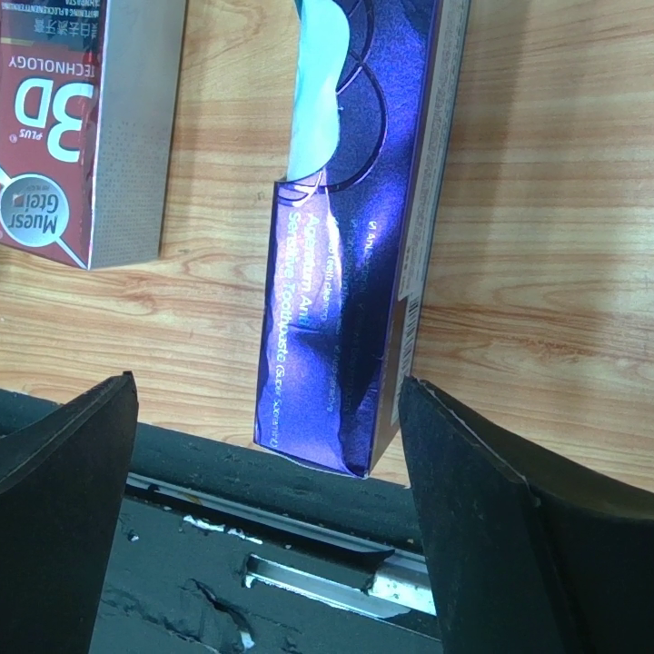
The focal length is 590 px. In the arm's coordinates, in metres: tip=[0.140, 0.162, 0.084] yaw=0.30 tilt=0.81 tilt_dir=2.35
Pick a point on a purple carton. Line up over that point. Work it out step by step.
Purple carton: at (357, 259)
Spot straight below the gripper: (304, 369)
Gap right in the image ≈ 0.015 m
Gap up in the image ≈ 0.033 m
Image right, in the arm's axes = (cos(yaw), sin(yaw)) = (cos(0.30), sin(0.30)) = (0.955, 0.296)
Image up, in the arm's axes = (-sin(yaw), cos(yaw)) = (-0.296, 0.955)
Move = gap right * image right + gap up * image up = 0.015 * (0.955, 0.296) + 0.033 * (-0.296, 0.955) = (0.005, 0.036) m
Goal = tip + move = (0.140, 0.162) + (0.005, 0.036) = (0.145, 0.198) m
Length of the move = sqrt(0.005^2 + 0.036^2) = 0.036 m
Lined up to begin with (within 0.02 m)? 0.036 >= 0.02, so no
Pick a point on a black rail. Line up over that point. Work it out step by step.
Black rail: at (282, 546)
Spot straight below the gripper: (304, 369)
Gap right in the image ≈ -0.033 m
Gap up in the image ≈ -0.092 m
Image right, in the arm's axes = (cos(yaw), sin(yaw)) = (cos(0.30), sin(0.30)) = (0.955, 0.296)
Image up, in the arm's axes = (-sin(yaw), cos(yaw)) = (-0.296, 0.955)
Move = gap right * image right + gap up * image up = -0.033 * (0.955, 0.296) + (-0.092) * (-0.296, 0.955) = (-0.004, -0.098) m
Goal = tip + move = (0.140, 0.162) + (-0.004, -0.098) = (0.136, 0.064) m
Length of the move = sqrt((-0.004)^2 + (-0.098)^2) = 0.098 m
Lined up to begin with (within 0.02 m)? 0.098 >= 0.02, so no
